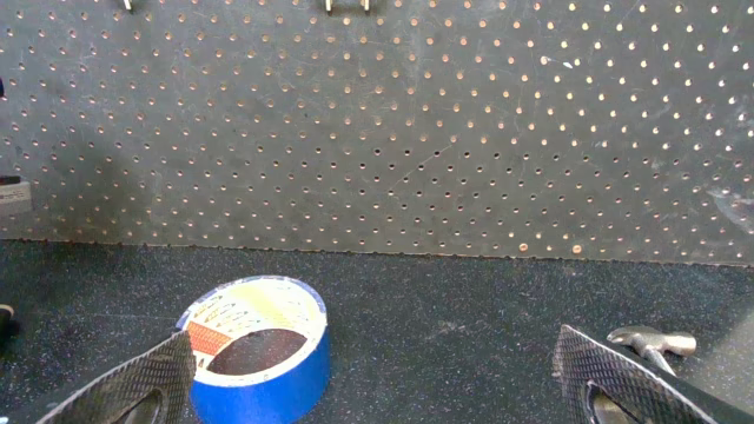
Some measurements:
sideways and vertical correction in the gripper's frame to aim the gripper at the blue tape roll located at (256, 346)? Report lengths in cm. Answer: 9.0 left; 14.6 down
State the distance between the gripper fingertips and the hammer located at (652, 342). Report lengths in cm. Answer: 27.8
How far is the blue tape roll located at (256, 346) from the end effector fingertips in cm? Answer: 21.5
